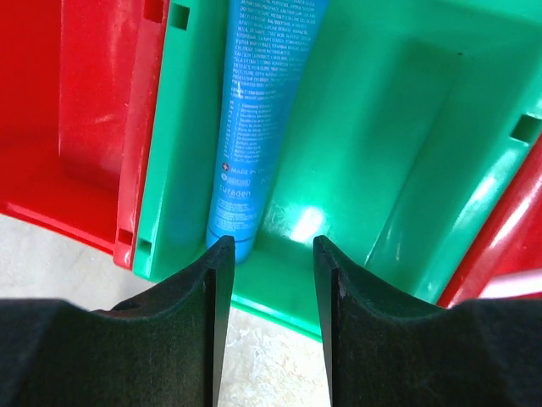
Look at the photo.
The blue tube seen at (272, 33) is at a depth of thirteen centimetres.
